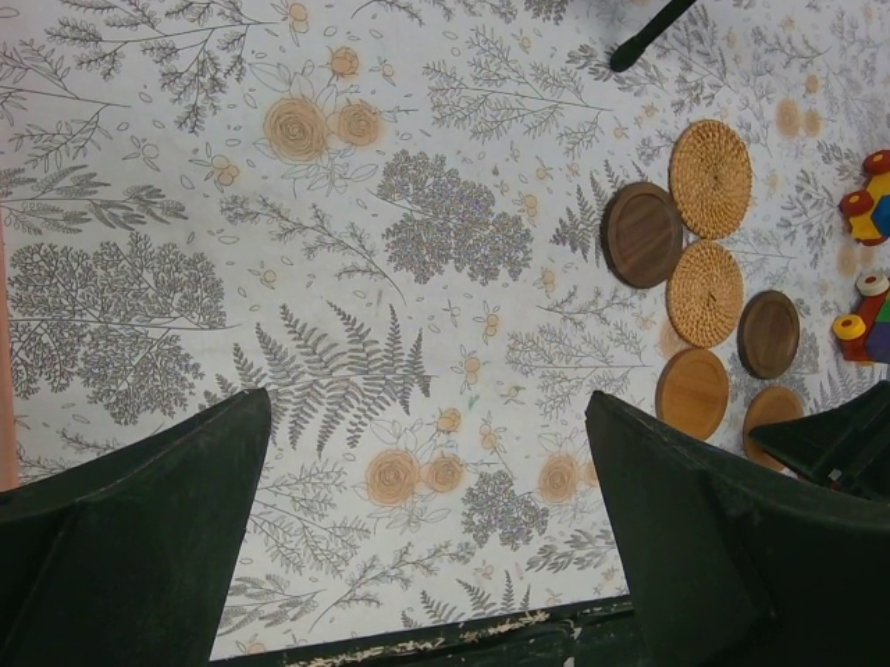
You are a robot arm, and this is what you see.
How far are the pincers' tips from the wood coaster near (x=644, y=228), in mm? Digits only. 376
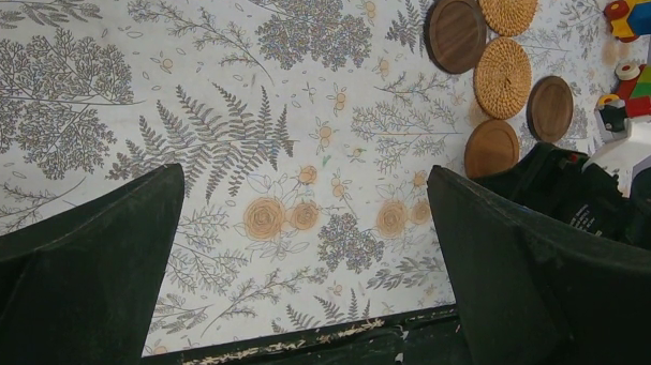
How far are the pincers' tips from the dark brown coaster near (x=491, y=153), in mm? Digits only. 421
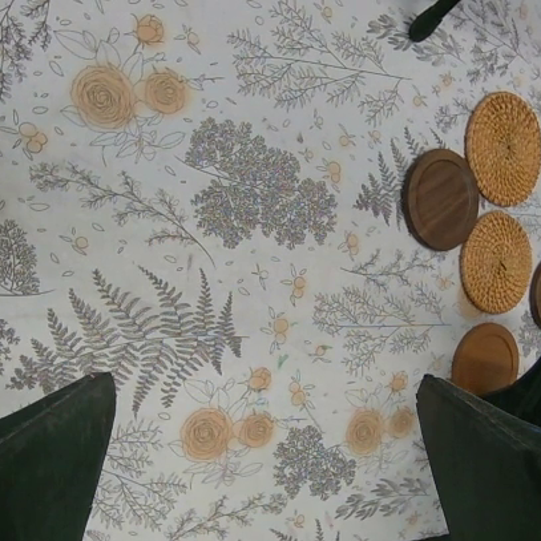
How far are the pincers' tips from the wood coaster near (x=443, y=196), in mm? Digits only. 374
